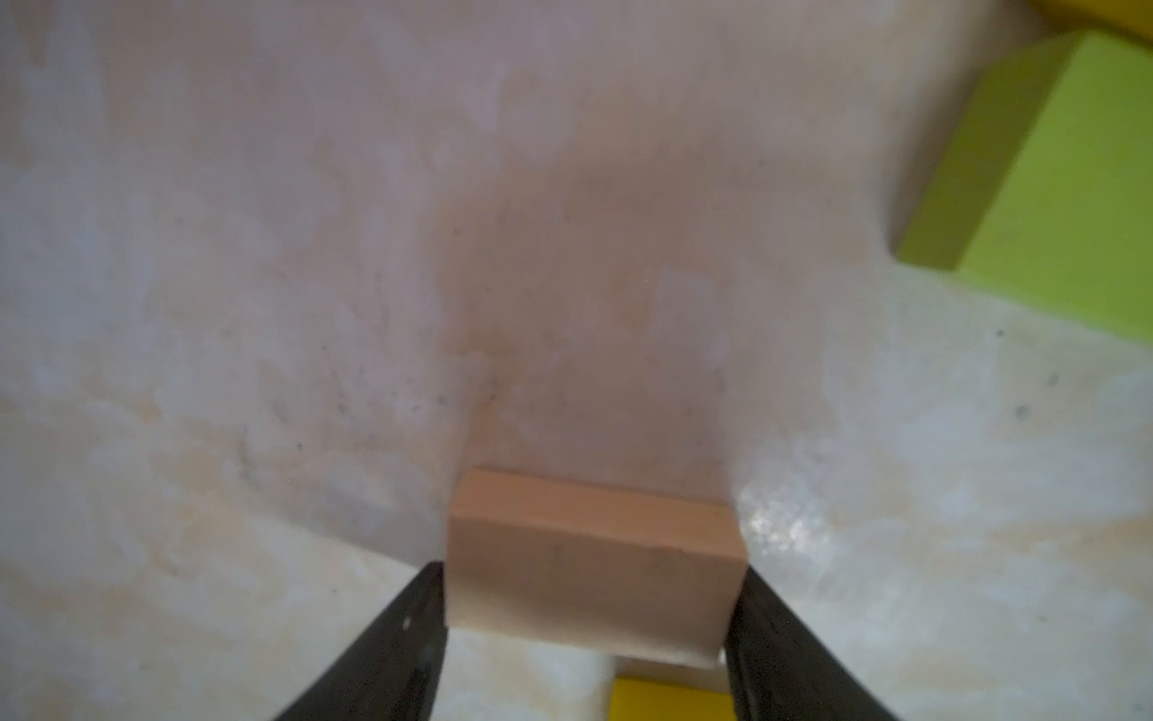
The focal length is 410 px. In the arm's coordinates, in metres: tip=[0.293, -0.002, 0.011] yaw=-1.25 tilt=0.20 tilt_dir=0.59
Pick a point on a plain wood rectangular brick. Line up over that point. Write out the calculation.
Plain wood rectangular brick: pixel (590, 536)
Going straight down, the gripper lands at: (583, 585)
Error right in the picture ≈ 0.002 m
Error up in the picture ≈ 0.022 m
Picture right, in the arm's axes = (cos(yaw), sin(yaw)) = (cos(-1.25), sin(-1.25)) = (0.315, -0.949)
Picture up, in the arm's axes = (-sin(yaw), cos(yaw)) = (0.949, 0.315)
Move = error right × picture right + error up × picture up = 0.002 × (0.315, -0.949) + 0.022 × (0.949, 0.315) = (0.022, 0.005) m
New position = tip + move = (0.293, -0.002) + (0.022, 0.005) = (0.315, 0.003) m
Distance to move = √(0.022² + 0.005²) = 0.023 m
Lined up before the move (within 0.02 m)? 0.023 ≥ 0.02, so no
